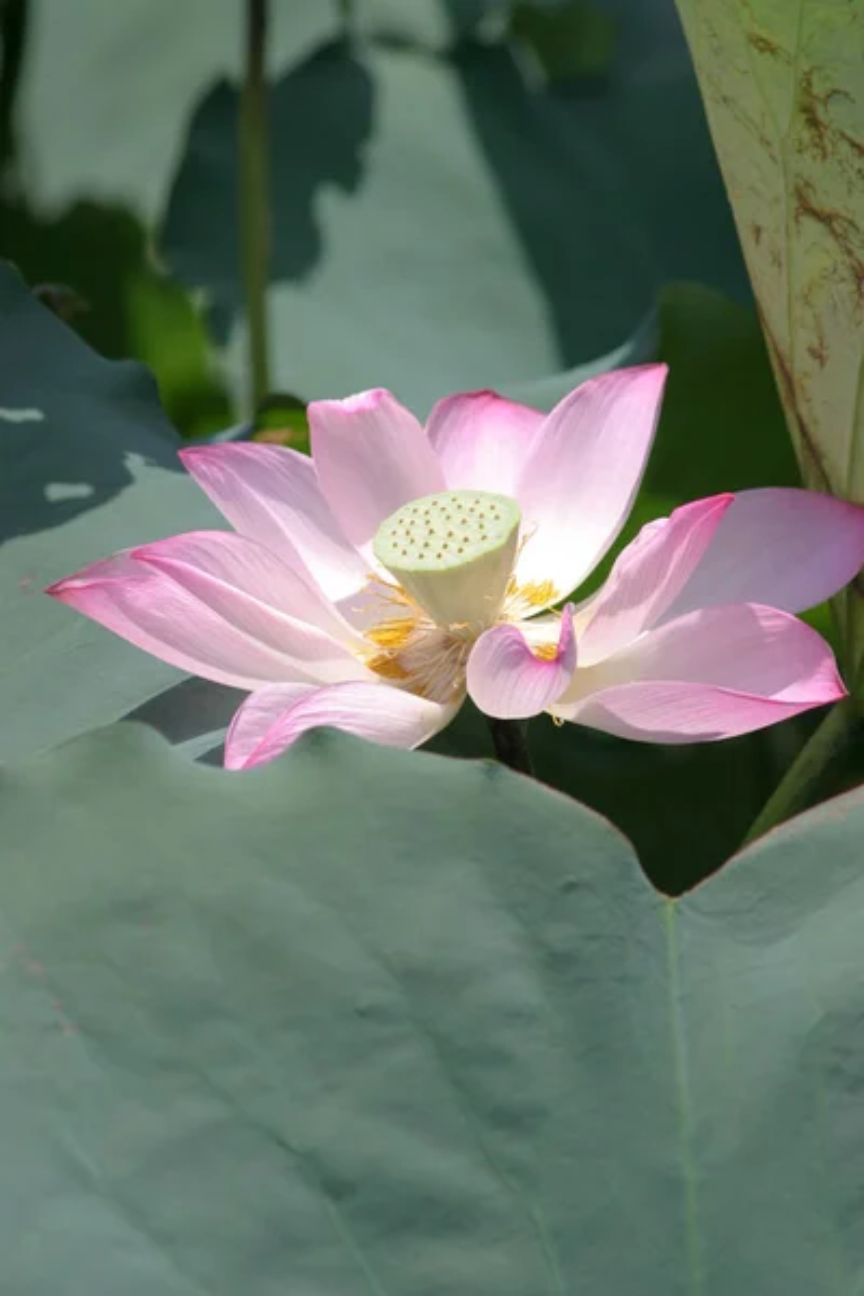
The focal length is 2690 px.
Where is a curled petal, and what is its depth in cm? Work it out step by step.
Location: (204, 625)
Endpoints: (59, 582), (363, 677)
Span in pixels = √((363 − 59)² + (677 − 582)²) = 318 px
True span ≈ 9.4 cm
Distance from the camera = focal length × true span / span in pixels = 2690 × 9.4 / 318 = 79.5 cm
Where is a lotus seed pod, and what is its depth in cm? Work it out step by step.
Location: (452, 554)
Endpoints: (374, 541), (513, 562)
Span in pixels = √((513 − 374)² + (562 − 541)²) = 141 px
True span ≈ 4.2 cm
Distance from the camera = focal length × true span / span in pixels = 2690 × 4.2 / 141 = 80.1 cm
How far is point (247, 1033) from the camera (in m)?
0.724
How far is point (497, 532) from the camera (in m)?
0.810
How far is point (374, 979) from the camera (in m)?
0.729
